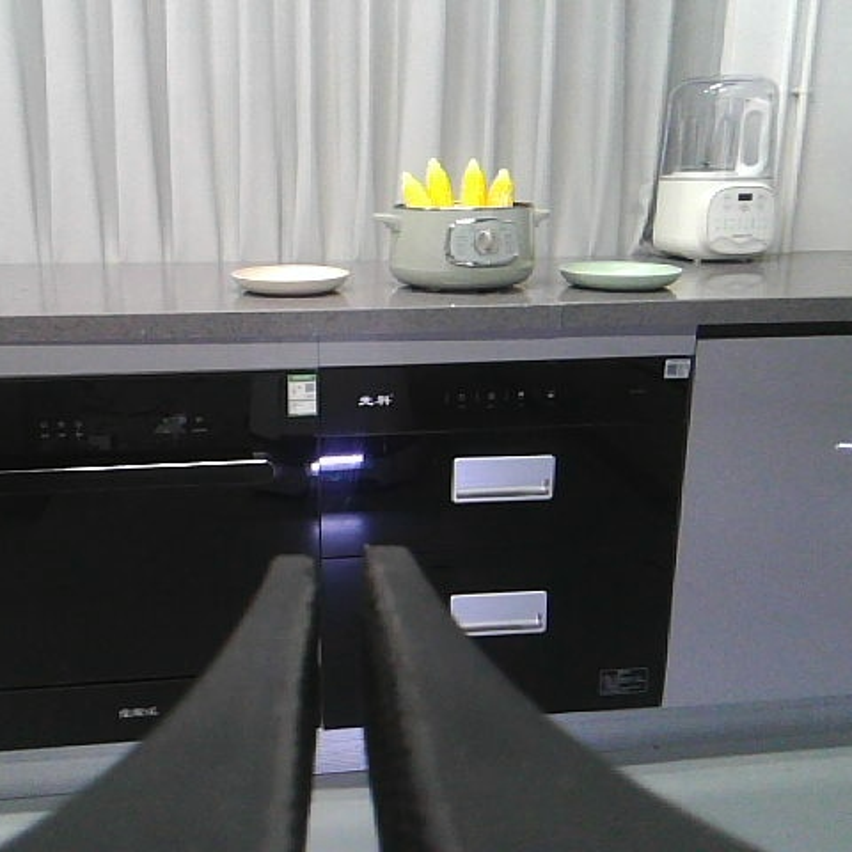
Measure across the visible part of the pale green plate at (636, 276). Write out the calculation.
Physical size ≈ 17.8 cm
Edges: (563, 276), (678, 276)
Size in the image = 678 - 563 = 115 px
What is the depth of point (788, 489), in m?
1.455
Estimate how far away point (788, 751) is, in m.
1.583
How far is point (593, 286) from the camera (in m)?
1.439
